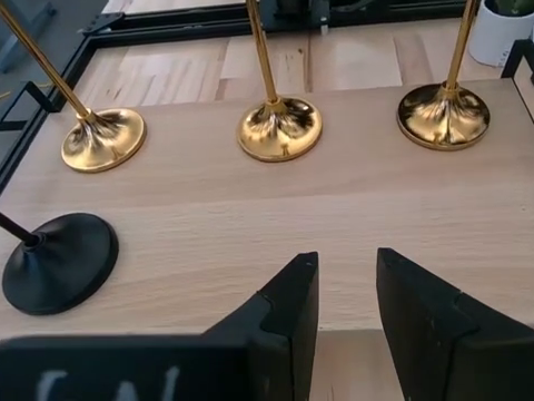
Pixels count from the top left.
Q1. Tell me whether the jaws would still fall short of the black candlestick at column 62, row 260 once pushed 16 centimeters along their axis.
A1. Nope.

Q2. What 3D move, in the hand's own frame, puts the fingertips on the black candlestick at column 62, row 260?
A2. 16.6 centimeters left, 5.1 centimeters down and 9.6 centimeters forward.

